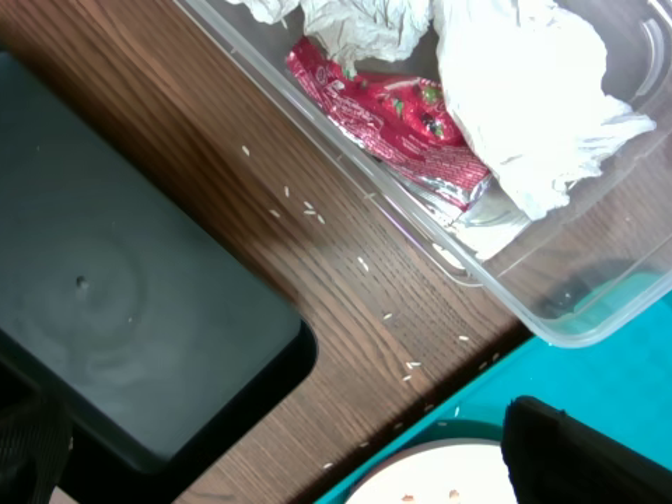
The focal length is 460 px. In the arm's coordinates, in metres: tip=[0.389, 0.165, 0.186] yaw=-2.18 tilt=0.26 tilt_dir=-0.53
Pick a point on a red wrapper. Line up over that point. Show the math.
Red wrapper: at (385, 109)
Spot straight below the gripper: (292, 247)
Error right in the image ≈ 0.047 m
Error up in the image ≈ 0.079 m
Image right, in the arm's axes = (cos(yaw), sin(yaw)) = (cos(-2.18), sin(-2.18)) = (-0.572, -0.820)
Image up, in the arm's axes = (-sin(yaw), cos(yaw)) = (0.820, -0.572)
Move = error right · image right + error up · image up = 0.047 · (-0.572, -0.820) + 0.079 · (0.820, -0.572) = (0.038, -0.084) m
Target = tip + move = (0.389, 0.165) + (0.038, -0.084) = (0.427, 0.081) m
Distance to move = √(0.038² + (-0.084)²) = 0.092 m
Already lined up (within 0.02 m)? 0.092 ≥ 0.02, so no
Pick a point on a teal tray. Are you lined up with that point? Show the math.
Teal tray: at (643, 385)
Spot straight below the gripper: (292, 247)
Error right in the image ≈ 0.226 m
Error up in the image ≈ -0.086 m
Image right, in the arm's axes = (cos(yaw), sin(yaw)) = (cos(-2.18), sin(-2.18)) = (-0.572, -0.820)
Image up, in the arm's axes = (-sin(yaw), cos(yaw)) = (0.820, -0.572)
Move = error right · image right + error up · image up = 0.226 · (-0.572, -0.820) + (-0.086) · (0.820, -0.572) = (-0.200, -0.136) m
Target = tip + move = (0.389, 0.165) + (-0.200, -0.136) = (0.189, 0.029) m
Distance to move = √((-0.200)² + (-0.136)²) = 0.242 m
Lined up (within 0.02 m)? 0.242 ≥ 0.02, so no
